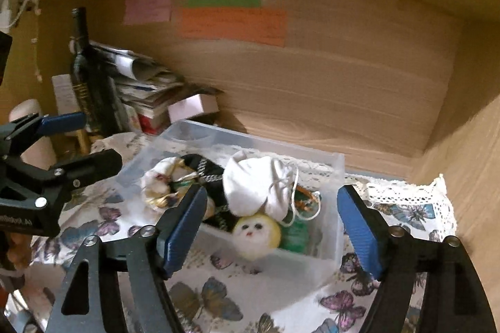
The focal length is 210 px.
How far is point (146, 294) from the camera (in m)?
0.042
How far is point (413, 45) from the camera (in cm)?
28.0
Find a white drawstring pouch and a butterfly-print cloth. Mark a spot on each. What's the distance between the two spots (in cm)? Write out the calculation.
White drawstring pouch: pixel (256, 186), depth ≈ 22.5 cm
Butterfly-print cloth: pixel (242, 303), depth ≈ 16.8 cm
Difference across the image ≈ 11.9 cm
Depth difference = 22.5 − 16.8 = 5.7 cm
Distance = √(difference across the image² + depth difference²) = √(11.9² + 5.7²) = 13.2 cm
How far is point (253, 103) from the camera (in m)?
0.403
